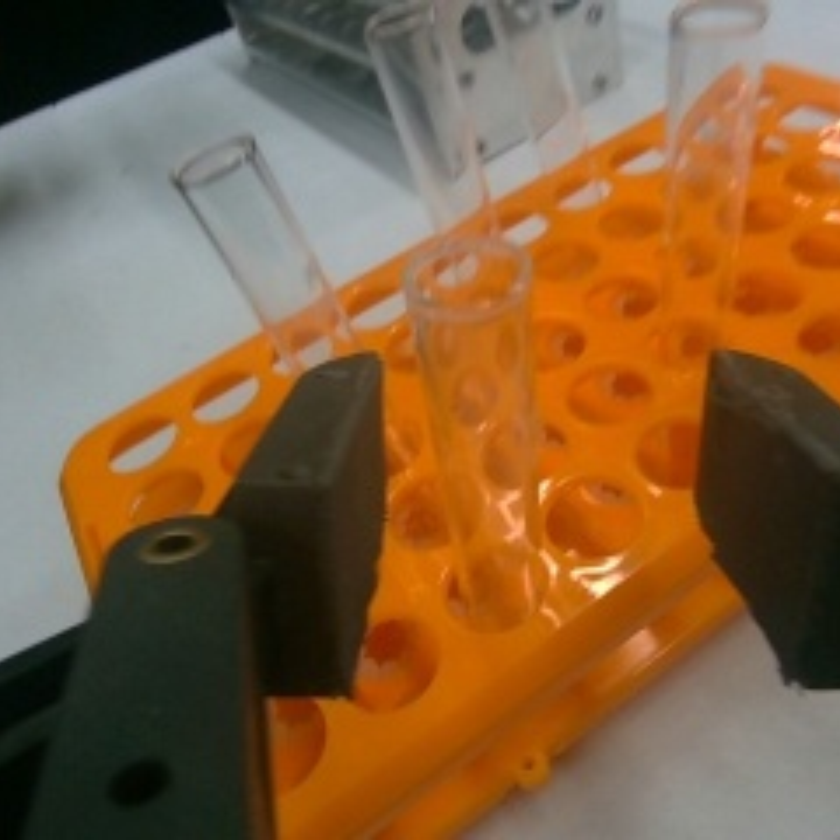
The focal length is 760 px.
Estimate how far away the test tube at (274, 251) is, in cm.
13.3
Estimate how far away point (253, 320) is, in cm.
29.4
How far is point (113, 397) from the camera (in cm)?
28.0
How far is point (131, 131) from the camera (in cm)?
44.5
